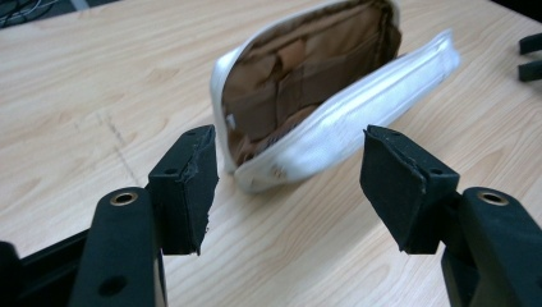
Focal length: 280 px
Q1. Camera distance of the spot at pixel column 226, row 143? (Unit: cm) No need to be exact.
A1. about 21 cm

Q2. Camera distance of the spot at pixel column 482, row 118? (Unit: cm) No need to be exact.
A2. about 32 cm

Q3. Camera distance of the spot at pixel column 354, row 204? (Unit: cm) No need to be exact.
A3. about 24 cm

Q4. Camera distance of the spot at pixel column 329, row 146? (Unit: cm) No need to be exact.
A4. about 17 cm

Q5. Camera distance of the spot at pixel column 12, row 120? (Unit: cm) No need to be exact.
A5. about 26 cm

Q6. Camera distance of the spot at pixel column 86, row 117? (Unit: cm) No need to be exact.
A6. about 27 cm

